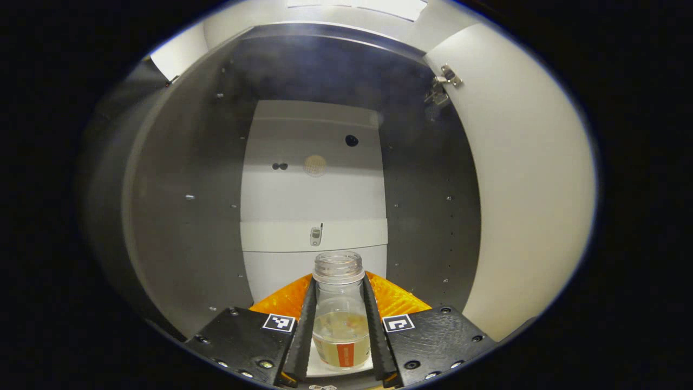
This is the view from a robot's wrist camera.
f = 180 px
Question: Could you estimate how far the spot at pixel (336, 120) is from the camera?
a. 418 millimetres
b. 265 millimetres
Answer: a.

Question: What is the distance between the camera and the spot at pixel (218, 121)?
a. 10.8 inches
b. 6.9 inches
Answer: b.

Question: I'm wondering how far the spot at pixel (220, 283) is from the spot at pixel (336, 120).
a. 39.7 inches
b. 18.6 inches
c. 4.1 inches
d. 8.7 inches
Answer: b.

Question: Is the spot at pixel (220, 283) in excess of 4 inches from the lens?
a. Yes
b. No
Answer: a.

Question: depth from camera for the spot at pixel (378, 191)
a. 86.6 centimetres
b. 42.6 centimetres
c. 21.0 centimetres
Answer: b.

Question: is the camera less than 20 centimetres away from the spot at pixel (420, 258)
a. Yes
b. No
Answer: b.

